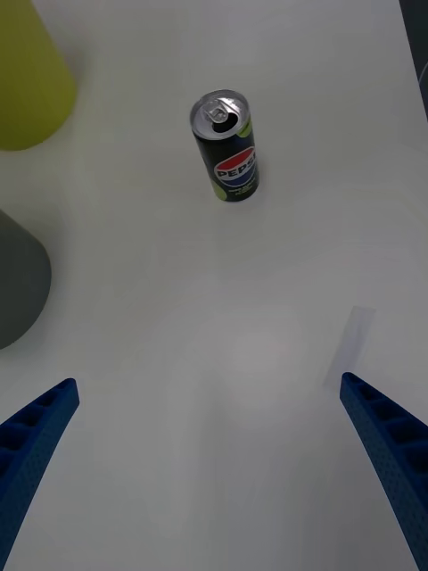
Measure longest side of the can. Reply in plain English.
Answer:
I make the can about 11.0 cm.
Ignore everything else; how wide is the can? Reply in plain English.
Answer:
That'd be about 5.1 cm.
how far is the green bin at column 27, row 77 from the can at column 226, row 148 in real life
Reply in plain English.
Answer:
The distance is about 28.3 cm.
